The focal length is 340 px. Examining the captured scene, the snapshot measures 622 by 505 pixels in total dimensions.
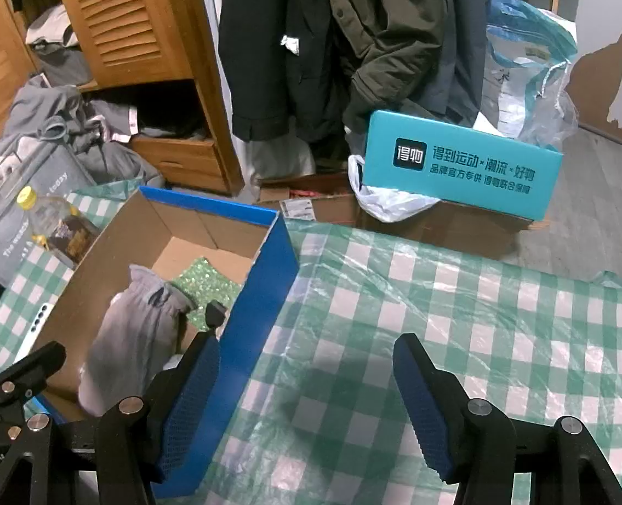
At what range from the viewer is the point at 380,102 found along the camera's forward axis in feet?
1.575

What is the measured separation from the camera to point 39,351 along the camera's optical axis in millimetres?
125

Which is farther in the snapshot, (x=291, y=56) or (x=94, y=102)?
(x=94, y=102)

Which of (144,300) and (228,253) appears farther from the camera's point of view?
(228,253)

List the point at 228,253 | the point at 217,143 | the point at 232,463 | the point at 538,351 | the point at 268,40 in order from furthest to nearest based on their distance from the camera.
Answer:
the point at 217,143 → the point at 268,40 → the point at 228,253 → the point at 538,351 → the point at 232,463

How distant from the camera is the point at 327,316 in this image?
38.9 cm

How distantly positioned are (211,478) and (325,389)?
16.0cm

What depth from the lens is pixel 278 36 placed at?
507mm

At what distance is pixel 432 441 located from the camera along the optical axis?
73mm

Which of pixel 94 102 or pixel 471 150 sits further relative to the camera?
pixel 94 102

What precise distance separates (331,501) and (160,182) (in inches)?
40.35

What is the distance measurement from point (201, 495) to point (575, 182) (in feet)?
4.687

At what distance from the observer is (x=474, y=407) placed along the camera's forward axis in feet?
0.240

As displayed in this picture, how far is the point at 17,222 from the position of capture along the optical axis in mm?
495

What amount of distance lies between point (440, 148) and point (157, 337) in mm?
487

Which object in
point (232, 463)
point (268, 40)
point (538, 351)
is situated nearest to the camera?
point (232, 463)

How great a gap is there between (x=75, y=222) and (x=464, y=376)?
54.4 centimetres

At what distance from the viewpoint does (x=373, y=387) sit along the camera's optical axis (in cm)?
34.5

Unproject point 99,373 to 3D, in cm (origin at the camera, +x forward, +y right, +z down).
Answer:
(32.1, -24.7, 14.2)

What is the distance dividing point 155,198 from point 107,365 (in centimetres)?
22.2

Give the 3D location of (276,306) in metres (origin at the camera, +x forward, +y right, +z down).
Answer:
(0.379, -0.039, 0.061)

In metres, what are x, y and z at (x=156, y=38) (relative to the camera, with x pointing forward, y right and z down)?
(0.607, -0.355, -0.497)

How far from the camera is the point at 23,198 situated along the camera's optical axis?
0.324 m
